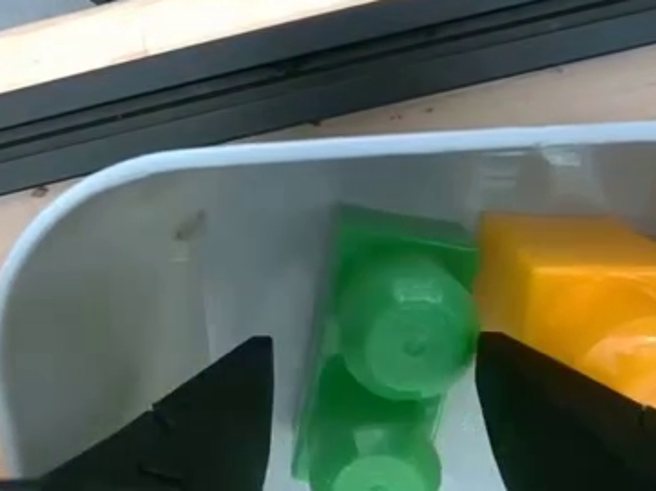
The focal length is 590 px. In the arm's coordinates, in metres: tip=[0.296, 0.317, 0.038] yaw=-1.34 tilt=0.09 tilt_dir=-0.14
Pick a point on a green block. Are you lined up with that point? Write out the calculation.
Green block: at (385, 394)
Spot straight below the gripper: (372, 352)
Gap right in the picture ~ 0.002 m
Gap up in the picture ~ -0.008 m
Picture right, in the arm's axes = (cos(yaw), sin(yaw)) = (cos(-1.34), sin(-1.34)) = (0.229, -0.973)
Picture up, in the arm's axes = (-sin(yaw), cos(yaw)) = (0.973, 0.229)
Move = gap right * picture right + gap up * picture up = 0.002 * (0.229, -0.973) + (-0.008) * (0.973, 0.229) = (-0.007, -0.004) m
New position = tip + move = (0.296, 0.317) + (-0.007, -0.004) = (0.289, 0.313) m
Distance to move = sqrt((-0.007)**2 + (-0.004)**2) = 0.008 m
Lined up (within 0.02 m)? 0.008 < 0.02, so yes
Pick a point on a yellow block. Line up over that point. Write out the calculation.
Yellow block: at (602, 317)
Spot straight below the gripper: (372, 352)
Gap right in the picture ~ 0.035 m
Gap up in the picture ~ 0.011 m
Picture right, in the arm's axes = (cos(yaw), sin(yaw)) = (cos(-1.34), sin(-1.34)) = (0.229, -0.973)
Picture up, in the arm's axes = (-sin(yaw), cos(yaw)) = (0.973, 0.229)
Move = gap right * picture right + gap up * picture up = 0.035 * (0.229, -0.973) + 0.011 * (0.973, 0.229) = (0.019, -0.032) m
New position = tip + move = (0.296, 0.317) + (0.019, -0.032) = (0.315, 0.285) m
Distance to move = sqrt(0.019**2 + (-0.032)**2) = 0.037 m
Lined up to begin with (within 0.02 m)? 0.037 >= 0.02, so no
